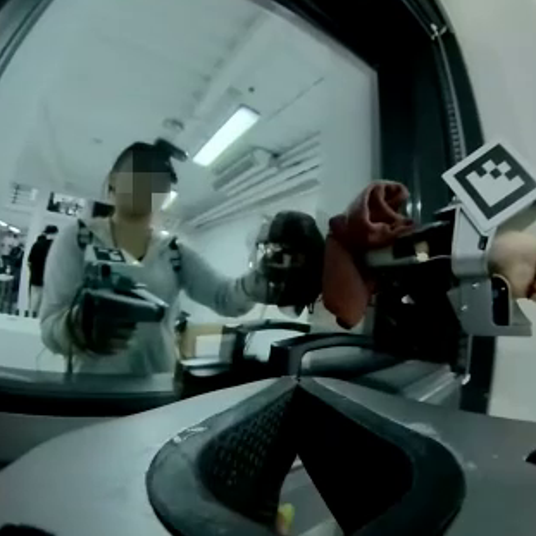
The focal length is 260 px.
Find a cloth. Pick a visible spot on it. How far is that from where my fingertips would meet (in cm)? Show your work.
Where the fingertips would meet: at (307, 372), depth ≈ 11.0 cm
Cloth: at (371, 224), depth ≈ 24.5 cm
Forward = object depth − fingertip depth = 24.5 − 11.0 = 13.5 cm
Right of the fingertips ≈ 7.1 cm
Down from the fingertips ≈ -8.0 cm
Distance = √(forward² + right² + down²) = √(13.5² + 7.1² + (-8.0)²) = 17.2 cm
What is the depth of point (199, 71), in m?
1.847
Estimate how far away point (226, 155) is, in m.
3.086
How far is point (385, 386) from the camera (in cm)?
27.6
